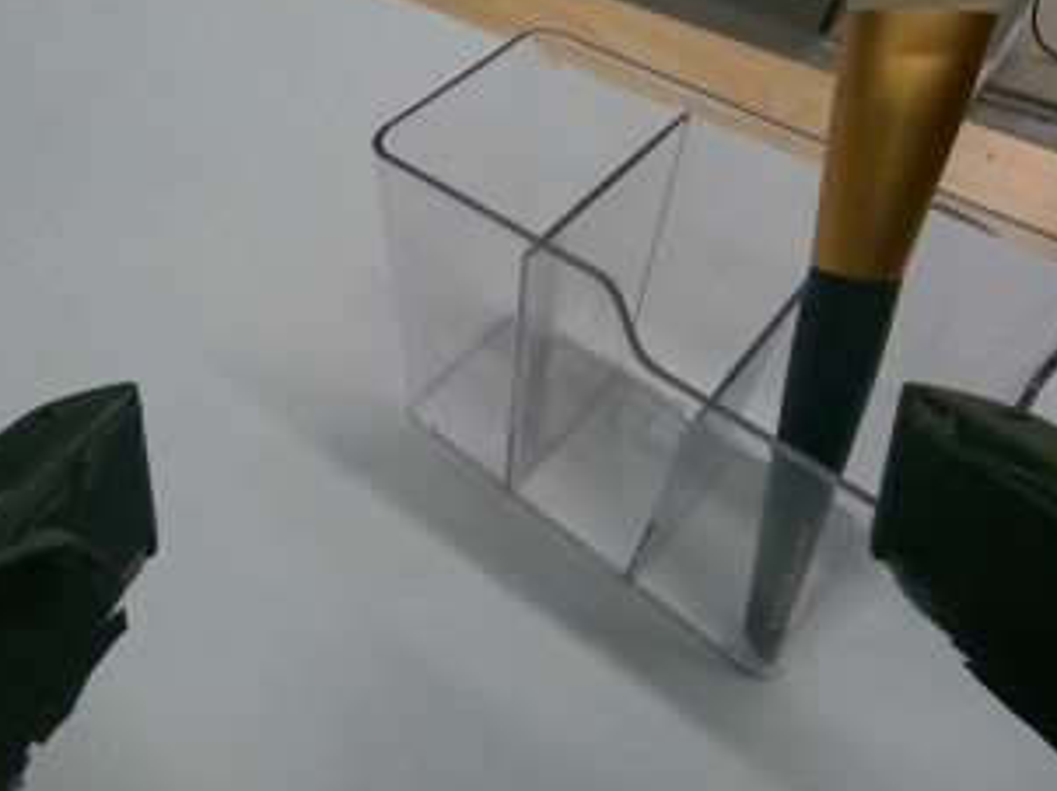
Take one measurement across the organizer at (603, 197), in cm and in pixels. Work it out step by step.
Actual span ≈ 11.3 cm
Edges: (530, 506), (804, 138)
Span in the image = sqrt((804 - 530)^2 + (506 - 138)^2) = 459 px
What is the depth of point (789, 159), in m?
0.161
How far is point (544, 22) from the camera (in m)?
0.415
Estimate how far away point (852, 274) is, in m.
0.141
